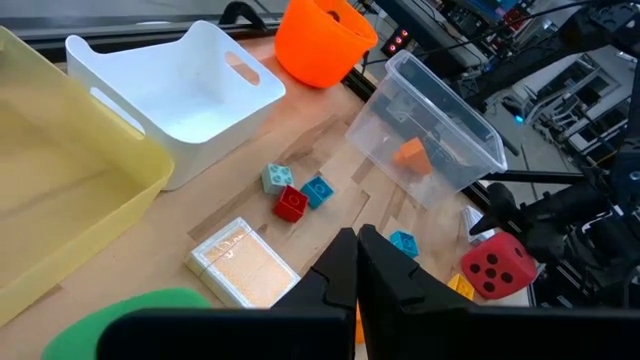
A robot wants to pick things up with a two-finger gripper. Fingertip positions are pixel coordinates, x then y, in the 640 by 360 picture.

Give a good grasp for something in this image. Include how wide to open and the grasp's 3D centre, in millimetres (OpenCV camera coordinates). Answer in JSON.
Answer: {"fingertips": [[266, 214], [295, 180]], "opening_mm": 80, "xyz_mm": [-50, 16, 395]}

